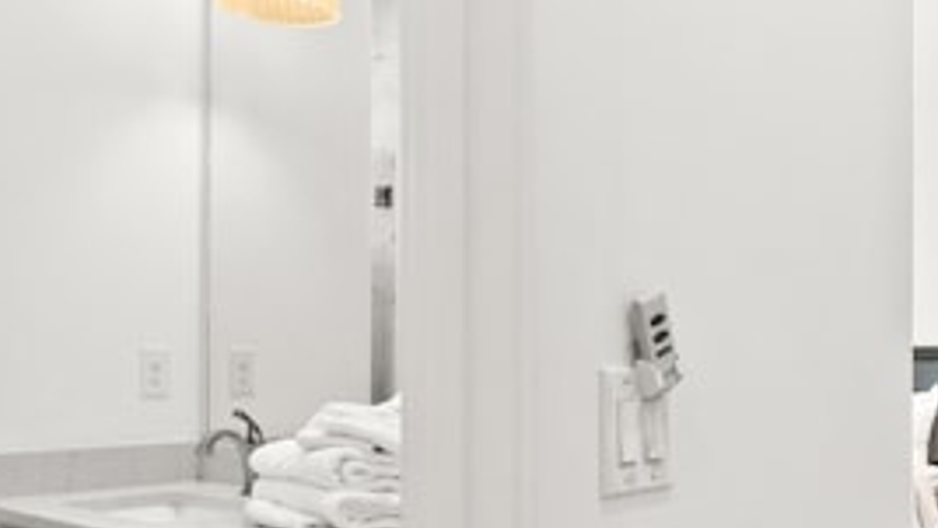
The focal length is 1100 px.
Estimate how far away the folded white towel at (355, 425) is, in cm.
194.4
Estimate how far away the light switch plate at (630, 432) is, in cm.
103.5
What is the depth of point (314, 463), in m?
1.912
